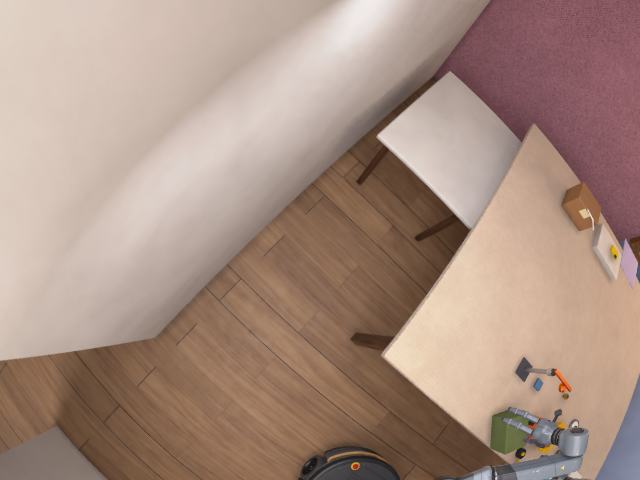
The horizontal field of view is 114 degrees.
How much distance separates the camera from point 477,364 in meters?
1.17

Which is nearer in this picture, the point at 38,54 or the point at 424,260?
the point at 38,54

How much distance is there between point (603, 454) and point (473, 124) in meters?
2.40

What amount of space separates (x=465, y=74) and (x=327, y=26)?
2217 millimetres

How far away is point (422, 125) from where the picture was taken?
1.58m

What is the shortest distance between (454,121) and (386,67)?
2.168 ft

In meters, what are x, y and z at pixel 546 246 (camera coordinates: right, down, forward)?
(1.190, 0.034, 1.401)

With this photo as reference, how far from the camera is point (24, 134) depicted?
23.5 cm

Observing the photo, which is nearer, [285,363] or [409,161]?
[409,161]

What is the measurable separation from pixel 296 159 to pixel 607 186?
2.51 metres

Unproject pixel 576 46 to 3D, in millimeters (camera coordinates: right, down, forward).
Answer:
(1700, -1283, 1372)

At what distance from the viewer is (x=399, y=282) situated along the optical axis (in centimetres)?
195.5

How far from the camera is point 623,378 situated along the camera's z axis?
1364 mm

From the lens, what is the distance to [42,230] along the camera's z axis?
360 mm

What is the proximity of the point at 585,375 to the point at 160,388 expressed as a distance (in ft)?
7.99

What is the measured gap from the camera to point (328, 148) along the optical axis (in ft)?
5.26

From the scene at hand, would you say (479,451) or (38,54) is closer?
(38,54)

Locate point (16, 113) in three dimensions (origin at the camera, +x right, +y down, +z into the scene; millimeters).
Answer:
(-313, -131, 208)

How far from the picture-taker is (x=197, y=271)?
4.425 feet

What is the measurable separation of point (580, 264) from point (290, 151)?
171.9 cm

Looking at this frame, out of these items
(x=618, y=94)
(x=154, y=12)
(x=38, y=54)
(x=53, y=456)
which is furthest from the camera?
(x=618, y=94)

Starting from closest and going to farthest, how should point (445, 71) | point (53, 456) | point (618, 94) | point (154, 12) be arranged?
point (154, 12) → point (53, 456) → point (618, 94) → point (445, 71)

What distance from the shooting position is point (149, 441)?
1421mm
